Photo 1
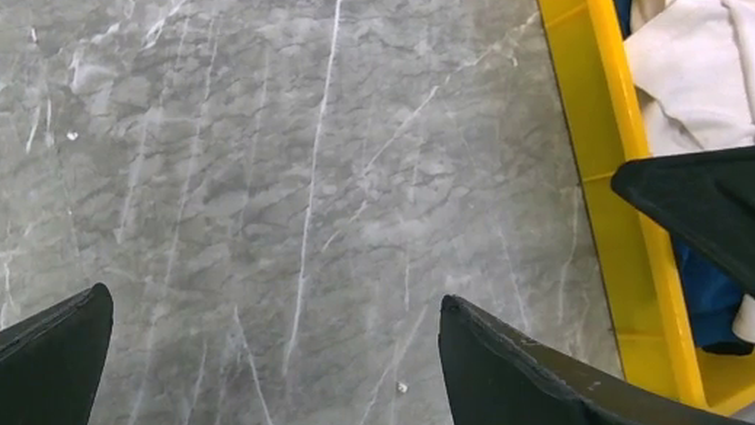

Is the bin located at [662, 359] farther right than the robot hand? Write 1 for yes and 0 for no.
1
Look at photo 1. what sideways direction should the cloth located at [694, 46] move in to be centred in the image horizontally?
Left
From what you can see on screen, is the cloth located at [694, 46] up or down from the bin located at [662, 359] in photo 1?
Up
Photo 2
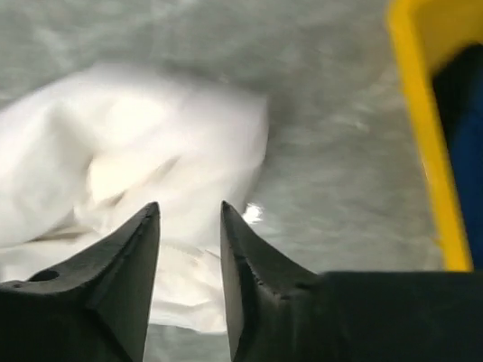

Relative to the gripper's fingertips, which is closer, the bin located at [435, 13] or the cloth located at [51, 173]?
The cloth
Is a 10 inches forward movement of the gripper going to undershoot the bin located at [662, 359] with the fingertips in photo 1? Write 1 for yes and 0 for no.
0
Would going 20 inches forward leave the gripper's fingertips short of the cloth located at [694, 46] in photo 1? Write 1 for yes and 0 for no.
0
